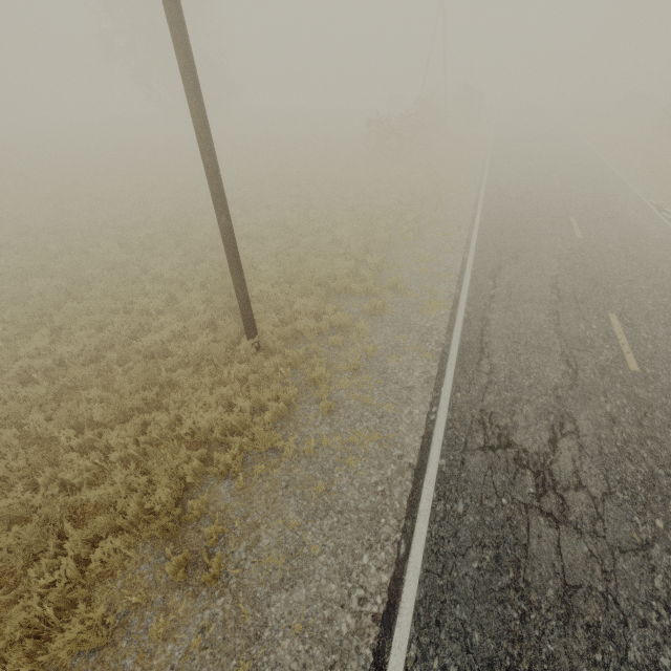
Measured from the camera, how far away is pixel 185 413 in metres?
6.33

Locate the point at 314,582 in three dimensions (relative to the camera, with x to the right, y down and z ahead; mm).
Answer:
(-292, 3358, 4562)

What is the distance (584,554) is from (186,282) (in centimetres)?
1160

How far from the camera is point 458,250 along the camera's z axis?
12.4 metres

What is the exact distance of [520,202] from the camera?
1573 cm

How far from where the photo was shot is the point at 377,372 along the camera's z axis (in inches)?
301

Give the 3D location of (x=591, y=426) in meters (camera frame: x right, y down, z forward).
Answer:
(4.65, 1.65, 6.09)

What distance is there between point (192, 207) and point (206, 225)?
3.15 meters

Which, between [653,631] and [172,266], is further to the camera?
[172,266]

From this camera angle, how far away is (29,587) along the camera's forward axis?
4.73m

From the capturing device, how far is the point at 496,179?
1903 centimetres

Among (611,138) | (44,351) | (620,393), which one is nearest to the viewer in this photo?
(620,393)

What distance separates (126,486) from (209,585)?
7.42 feet

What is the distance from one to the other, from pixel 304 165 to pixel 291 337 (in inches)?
695

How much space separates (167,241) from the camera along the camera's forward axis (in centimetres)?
1286

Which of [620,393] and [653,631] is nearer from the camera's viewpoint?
[653,631]

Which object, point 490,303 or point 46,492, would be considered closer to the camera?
point 46,492

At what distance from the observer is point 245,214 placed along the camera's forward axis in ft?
50.8

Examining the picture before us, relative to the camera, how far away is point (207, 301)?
34.3 ft

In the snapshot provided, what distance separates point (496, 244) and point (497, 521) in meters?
10.2

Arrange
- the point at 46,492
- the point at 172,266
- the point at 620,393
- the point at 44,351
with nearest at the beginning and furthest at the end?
the point at 46,492 < the point at 620,393 < the point at 44,351 < the point at 172,266

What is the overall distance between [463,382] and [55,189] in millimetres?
23311

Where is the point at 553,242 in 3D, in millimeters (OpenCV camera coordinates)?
(7903, -3371, 12188)
